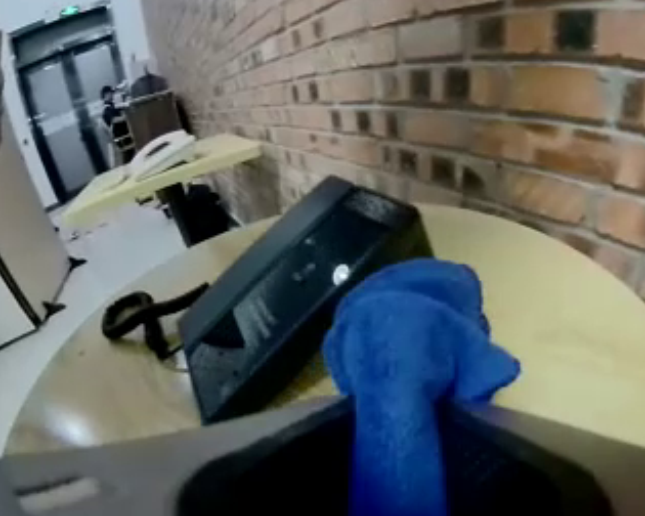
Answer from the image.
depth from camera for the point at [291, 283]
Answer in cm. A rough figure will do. approximately 22 centimetres
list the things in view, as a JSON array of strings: ["blue cloth", "gripper", "black box-shaped device", "black cord", "round table", "second table", "white object on second table", "brick wall", "double doors", "green sign"]
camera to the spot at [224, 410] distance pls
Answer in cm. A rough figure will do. approximately 18 centimetres
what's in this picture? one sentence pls A gripper holds a blue cloth over a round light-coloured table with a black box-shaped device and a black cord on it, beside a brick wall in a room or corridor with double doors at the far end.
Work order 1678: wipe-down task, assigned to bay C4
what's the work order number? The work order number is 1678.
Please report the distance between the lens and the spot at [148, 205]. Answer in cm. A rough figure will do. approximately 342 centimetres
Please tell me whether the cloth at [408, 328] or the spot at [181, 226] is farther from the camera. the spot at [181, 226]
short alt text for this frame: Gripper with blue cloth by black device
